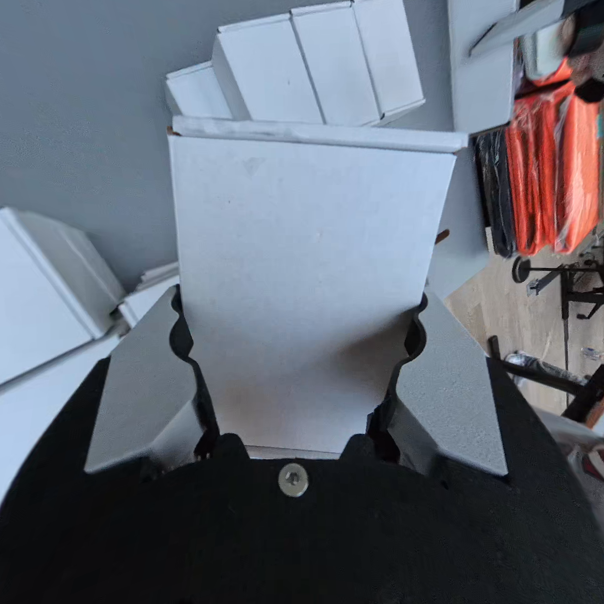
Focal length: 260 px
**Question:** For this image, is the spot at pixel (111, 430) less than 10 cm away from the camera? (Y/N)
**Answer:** Y.

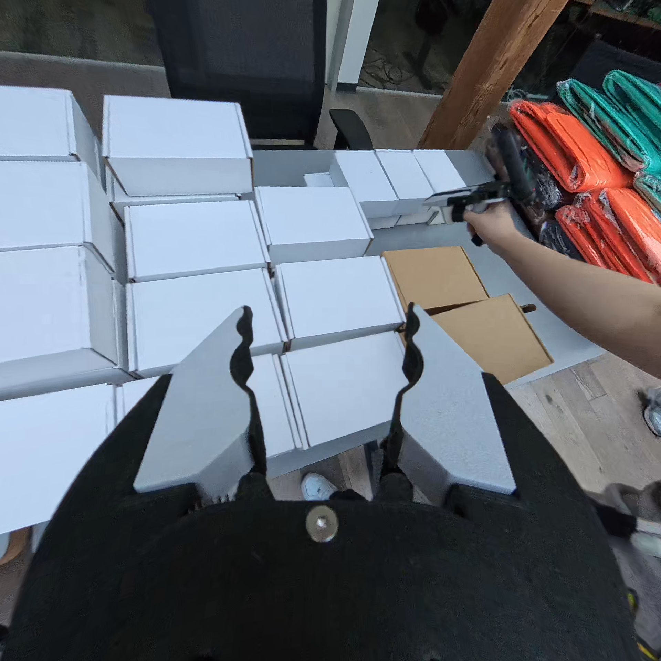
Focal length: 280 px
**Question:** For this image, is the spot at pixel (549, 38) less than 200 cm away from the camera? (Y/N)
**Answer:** N.

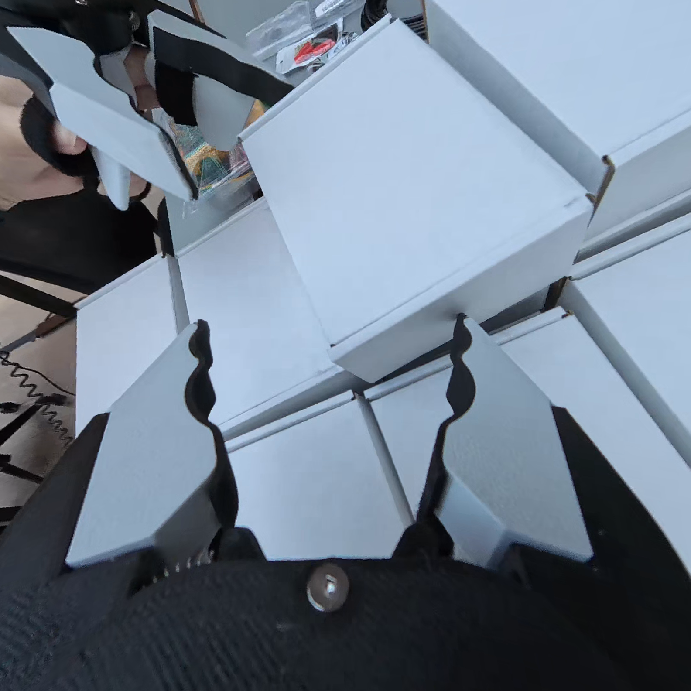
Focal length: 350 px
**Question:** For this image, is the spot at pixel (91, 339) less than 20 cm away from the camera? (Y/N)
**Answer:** N.

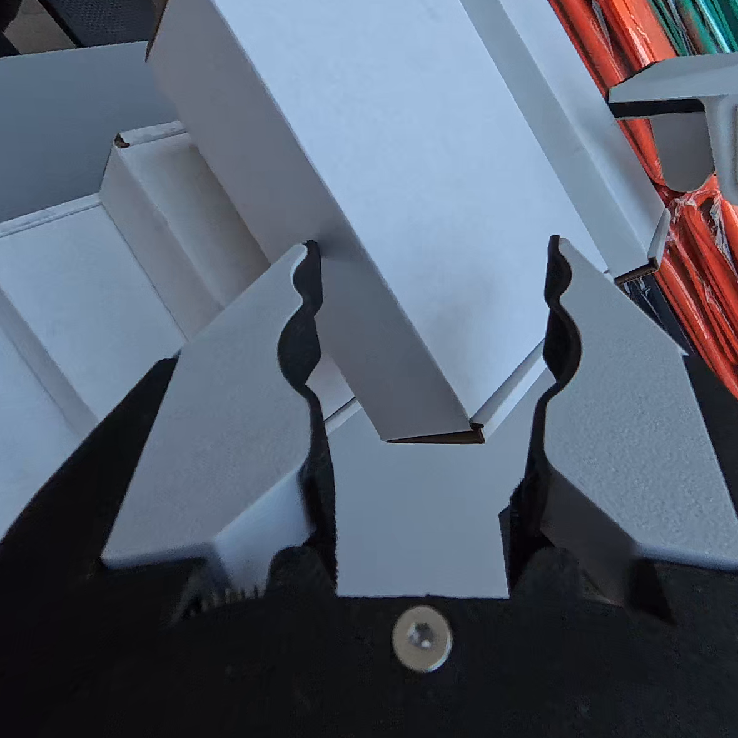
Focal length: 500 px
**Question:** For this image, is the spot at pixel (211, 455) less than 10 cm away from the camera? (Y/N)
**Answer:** Y.

